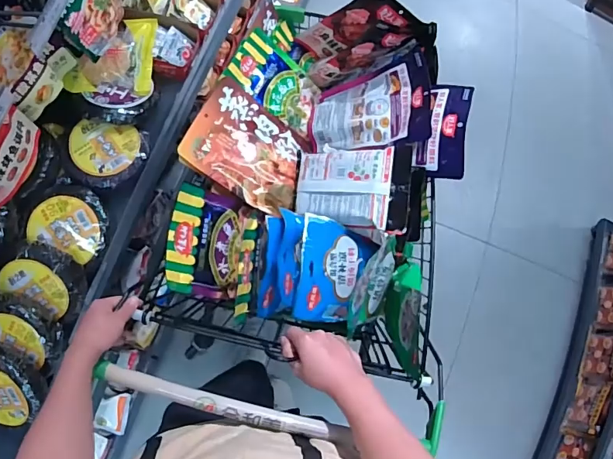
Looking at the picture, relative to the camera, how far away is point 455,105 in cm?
82.9

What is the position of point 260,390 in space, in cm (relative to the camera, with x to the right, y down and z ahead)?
(-8.4, 32.5, 92.7)

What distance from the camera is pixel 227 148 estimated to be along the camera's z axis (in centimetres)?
87.4

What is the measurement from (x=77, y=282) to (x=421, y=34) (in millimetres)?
888

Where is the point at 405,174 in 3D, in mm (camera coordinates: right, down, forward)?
(176, -96, 824)

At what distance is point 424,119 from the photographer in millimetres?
842

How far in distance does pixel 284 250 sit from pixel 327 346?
0.215 metres

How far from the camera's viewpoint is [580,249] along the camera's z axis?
6.023ft

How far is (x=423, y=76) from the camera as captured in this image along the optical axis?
33.86 inches

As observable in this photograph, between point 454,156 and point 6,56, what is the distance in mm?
813

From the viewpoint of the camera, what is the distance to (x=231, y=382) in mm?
865

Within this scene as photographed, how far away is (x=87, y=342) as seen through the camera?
579 millimetres

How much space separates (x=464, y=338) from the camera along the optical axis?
1.606 metres

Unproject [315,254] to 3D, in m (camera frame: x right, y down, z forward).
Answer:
(0.016, 0.042, 0.809)

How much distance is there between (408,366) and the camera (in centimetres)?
72.3
